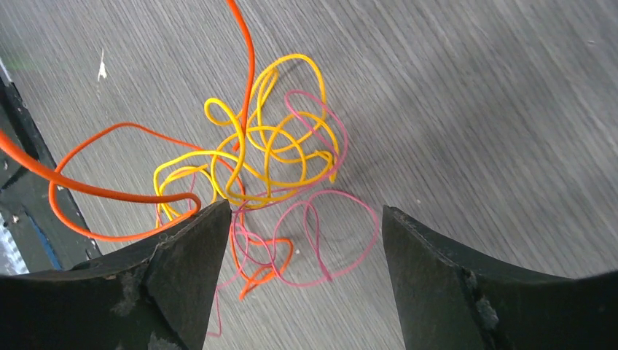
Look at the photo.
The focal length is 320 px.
> Between the spot at (278, 312) and the spot at (76, 173), how much farther out is the latter? Round it.
About 6 cm
> Which one's nearer, the spot at (519, 76) or the spot at (173, 36)?
The spot at (519, 76)
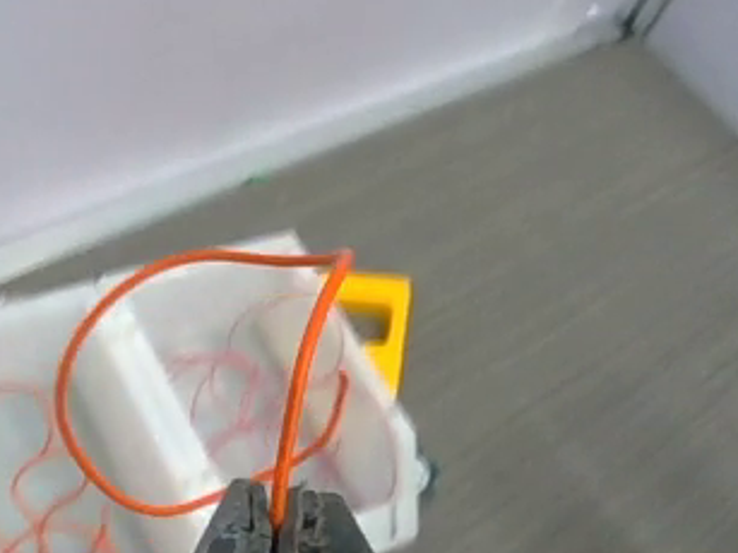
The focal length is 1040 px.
> Between the spot at (301, 479) and the spot at (325, 6), how much farther out is the latter? Round it.
About 11 cm
> Which one's nearer, the spot at (395, 70) or the spot at (522, 361)?
The spot at (522, 361)
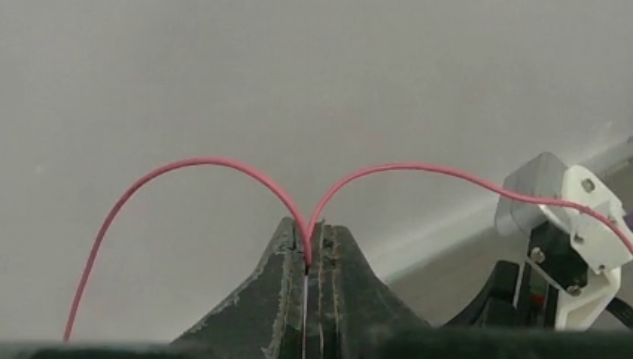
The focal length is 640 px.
> Which one's nearer, the spot at (475, 66) or the spot at (405, 218)?
The spot at (475, 66)
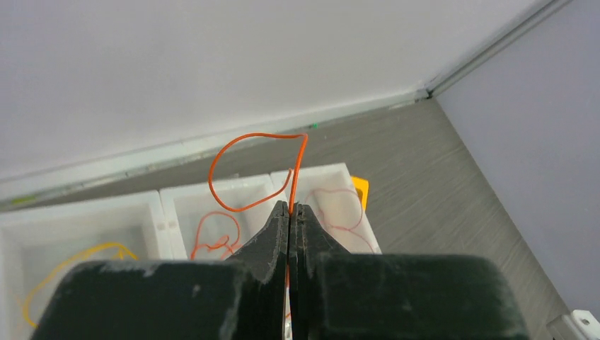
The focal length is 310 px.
> Which one's nearer, the spot at (61, 161) or the spot at (429, 221)?
The spot at (61, 161)
